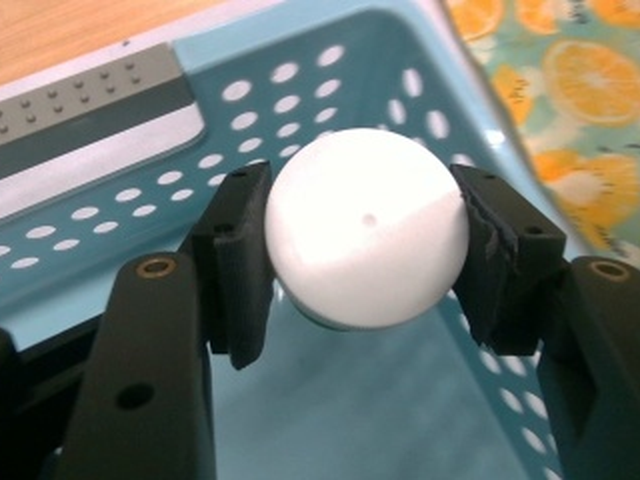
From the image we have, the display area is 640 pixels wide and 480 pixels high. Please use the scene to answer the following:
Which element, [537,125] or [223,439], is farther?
[537,125]

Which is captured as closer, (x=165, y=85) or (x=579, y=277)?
(x=579, y=277)

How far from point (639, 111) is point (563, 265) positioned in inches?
6.87

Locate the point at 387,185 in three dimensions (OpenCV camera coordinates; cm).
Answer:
(1.5, -1.2, 9.6)

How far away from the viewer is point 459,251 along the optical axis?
0.316 ft

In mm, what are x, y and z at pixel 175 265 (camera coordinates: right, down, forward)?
(-26, 5, 79)

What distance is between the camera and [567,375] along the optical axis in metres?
0.07

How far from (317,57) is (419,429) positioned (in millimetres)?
140

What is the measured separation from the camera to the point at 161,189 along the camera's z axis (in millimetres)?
153

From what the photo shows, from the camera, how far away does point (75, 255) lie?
0.17m

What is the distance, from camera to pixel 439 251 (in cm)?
9.4

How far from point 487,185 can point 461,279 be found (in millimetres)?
22

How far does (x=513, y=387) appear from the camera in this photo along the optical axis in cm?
14.8

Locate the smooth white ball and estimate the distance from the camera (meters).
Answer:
[365, 241], 0.092 meters

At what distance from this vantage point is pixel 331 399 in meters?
0.17

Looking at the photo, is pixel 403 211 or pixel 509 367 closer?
pixel 403 211

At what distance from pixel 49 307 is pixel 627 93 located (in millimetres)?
274

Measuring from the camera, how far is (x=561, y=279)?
0.08 metres
